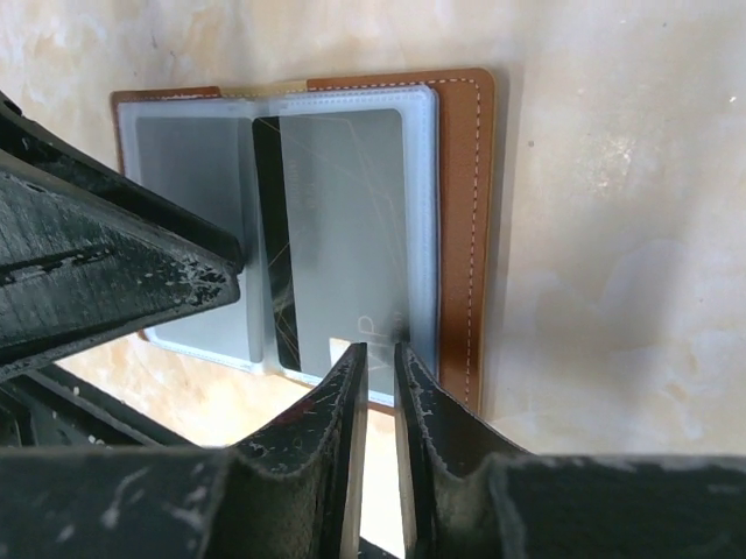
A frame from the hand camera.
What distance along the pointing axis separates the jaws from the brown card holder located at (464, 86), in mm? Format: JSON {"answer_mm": 38}
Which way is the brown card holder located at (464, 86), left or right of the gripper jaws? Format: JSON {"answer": "right"}
